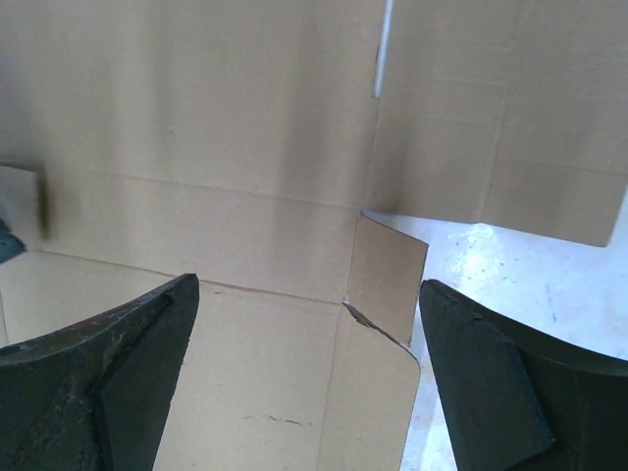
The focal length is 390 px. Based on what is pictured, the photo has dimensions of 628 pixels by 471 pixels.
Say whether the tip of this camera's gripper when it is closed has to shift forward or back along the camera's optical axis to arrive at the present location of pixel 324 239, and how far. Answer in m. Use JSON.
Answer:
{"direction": "forward", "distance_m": 0.081}

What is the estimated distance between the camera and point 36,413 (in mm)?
63

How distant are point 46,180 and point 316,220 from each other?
7.14 inches

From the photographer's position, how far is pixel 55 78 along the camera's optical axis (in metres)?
0.23

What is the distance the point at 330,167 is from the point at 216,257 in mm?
92

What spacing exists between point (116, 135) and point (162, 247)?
74mm

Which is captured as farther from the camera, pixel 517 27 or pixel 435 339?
pixel 517 27

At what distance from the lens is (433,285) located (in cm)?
13.7

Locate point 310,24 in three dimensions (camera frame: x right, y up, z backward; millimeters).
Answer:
(-2, 112, -200)

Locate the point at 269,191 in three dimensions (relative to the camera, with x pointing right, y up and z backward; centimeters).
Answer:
(-2.6, 2.8, -22.8)

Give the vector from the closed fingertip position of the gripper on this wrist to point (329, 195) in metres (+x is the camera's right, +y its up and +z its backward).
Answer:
(0.013, 0.045, -0.073)

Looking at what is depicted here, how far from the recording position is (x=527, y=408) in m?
0.08

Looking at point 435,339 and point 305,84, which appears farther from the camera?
point 305,84

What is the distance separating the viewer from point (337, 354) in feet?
0.81

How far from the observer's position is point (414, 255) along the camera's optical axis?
183 mm

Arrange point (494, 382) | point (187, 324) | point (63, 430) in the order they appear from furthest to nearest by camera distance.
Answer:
point (187, 324), point (494, 382), point (63, 430)

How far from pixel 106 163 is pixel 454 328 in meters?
0.23

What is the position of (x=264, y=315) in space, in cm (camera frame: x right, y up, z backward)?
(-3.2, -5.0, -24.9)

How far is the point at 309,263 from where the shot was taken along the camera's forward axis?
0.23 metres

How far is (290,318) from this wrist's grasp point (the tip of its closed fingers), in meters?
0.10

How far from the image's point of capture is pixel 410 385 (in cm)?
21.2

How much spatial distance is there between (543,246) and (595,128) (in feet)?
0.21

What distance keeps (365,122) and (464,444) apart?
15.9cm

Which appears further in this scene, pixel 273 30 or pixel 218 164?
pixel 218 164

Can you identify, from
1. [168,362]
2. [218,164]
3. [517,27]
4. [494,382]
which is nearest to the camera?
[494,382]

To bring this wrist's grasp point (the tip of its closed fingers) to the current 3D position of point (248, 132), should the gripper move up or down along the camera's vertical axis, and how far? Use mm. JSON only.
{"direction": "up", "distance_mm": 81}

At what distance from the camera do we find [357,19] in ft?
0.64
